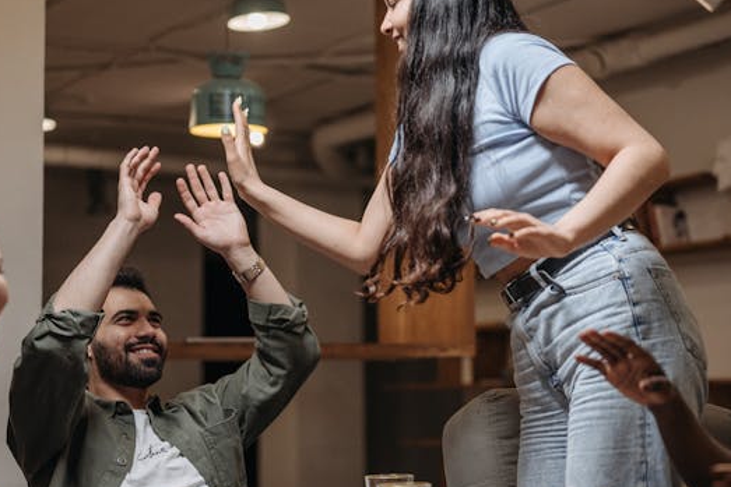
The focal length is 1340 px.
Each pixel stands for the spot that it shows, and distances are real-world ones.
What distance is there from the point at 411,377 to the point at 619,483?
29.1 feet

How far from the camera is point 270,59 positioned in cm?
781

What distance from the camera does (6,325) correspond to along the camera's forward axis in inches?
127

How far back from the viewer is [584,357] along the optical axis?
174cm

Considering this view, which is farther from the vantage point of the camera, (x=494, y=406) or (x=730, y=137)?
(x=730, y=137)

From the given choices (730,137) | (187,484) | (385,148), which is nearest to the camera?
(187,484)

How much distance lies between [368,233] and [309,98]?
657 centimetres

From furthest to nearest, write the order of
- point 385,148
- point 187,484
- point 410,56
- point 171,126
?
point 171,126, point 385,148, point 187,484, point 410,56

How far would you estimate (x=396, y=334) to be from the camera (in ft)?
16.6

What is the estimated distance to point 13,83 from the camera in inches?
130

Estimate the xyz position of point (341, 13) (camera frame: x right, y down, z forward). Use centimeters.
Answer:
(-12, -119, 694)

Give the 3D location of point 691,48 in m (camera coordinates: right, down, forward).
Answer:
(1.66, -1.00, 6.85)

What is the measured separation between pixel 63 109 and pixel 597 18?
3.76 meters

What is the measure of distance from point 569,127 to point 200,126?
11.8 ft

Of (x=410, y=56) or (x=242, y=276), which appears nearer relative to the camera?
(x=410, y=56)

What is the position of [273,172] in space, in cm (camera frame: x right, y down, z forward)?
(-71, -55, 1026)

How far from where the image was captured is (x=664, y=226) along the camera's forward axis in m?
7.24

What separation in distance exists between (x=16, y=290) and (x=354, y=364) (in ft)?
25.6

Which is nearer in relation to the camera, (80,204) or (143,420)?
(143,420)

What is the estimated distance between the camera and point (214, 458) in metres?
2.92

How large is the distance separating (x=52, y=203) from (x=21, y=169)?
23.3 ft

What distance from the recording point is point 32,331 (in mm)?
2694

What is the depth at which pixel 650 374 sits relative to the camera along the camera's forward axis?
1.67 metres
